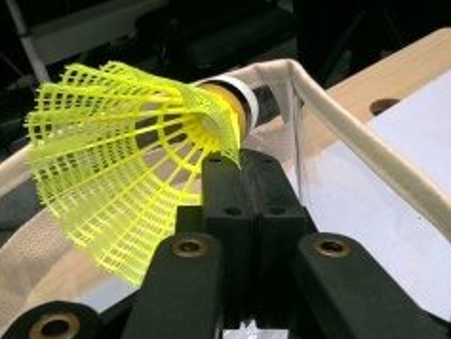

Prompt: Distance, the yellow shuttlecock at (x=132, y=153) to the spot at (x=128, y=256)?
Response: 41mm

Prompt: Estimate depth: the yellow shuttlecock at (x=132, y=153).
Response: 163mm

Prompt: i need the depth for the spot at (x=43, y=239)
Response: 189mm

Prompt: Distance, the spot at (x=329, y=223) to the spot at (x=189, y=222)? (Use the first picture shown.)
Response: 293mm

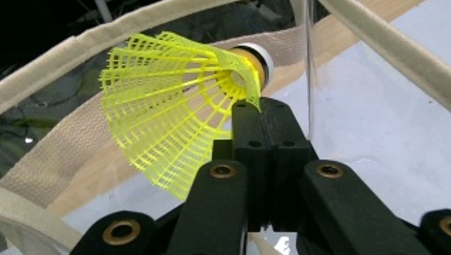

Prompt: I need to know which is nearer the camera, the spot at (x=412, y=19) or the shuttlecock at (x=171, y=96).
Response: the shuttlecock at (x=171, y=96)

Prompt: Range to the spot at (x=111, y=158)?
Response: 339mm

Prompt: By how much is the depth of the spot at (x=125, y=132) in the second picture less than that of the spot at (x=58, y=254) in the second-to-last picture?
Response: 29mm

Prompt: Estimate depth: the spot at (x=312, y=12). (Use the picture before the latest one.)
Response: 1414mm

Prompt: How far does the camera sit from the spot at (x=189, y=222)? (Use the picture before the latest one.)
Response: 93mm

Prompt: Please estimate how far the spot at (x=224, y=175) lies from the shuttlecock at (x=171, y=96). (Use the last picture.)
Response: 107mm

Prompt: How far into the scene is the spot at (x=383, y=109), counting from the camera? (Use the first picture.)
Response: 516mm

